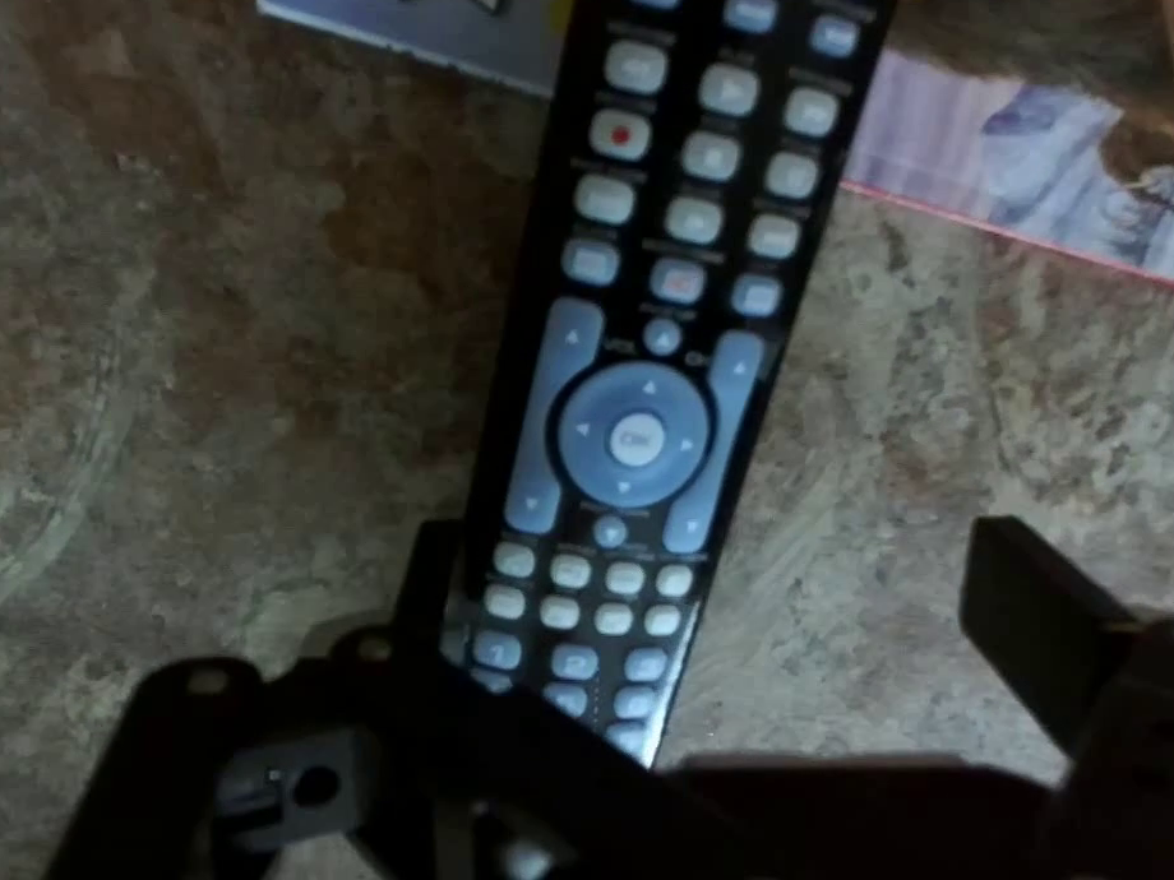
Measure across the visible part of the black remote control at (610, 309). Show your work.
Physical span ≈ 4.1 cm
Opposite edges: (517, 280), (777, 363)
Span in pixels = sqrt((777 - 517)^2 + (363 - 280)^2) = 273 px
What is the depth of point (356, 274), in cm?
16.5
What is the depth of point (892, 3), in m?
0.13
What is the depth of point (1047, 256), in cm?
18.6
